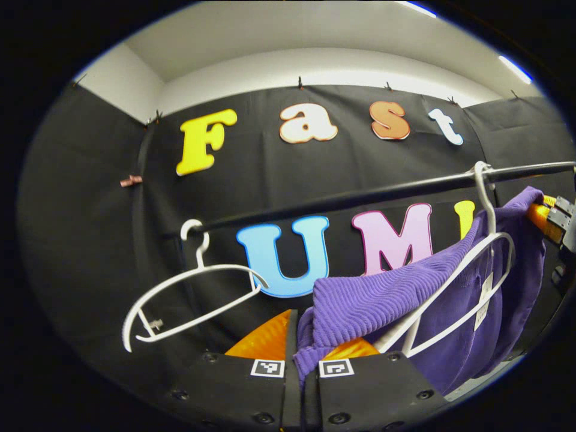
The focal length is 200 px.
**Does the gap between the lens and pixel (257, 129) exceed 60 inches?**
No

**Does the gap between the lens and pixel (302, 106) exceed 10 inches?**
Yes

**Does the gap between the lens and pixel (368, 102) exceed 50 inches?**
No

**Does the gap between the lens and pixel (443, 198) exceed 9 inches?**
Yes

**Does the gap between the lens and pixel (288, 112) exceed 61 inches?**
No

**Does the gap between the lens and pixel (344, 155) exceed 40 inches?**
No

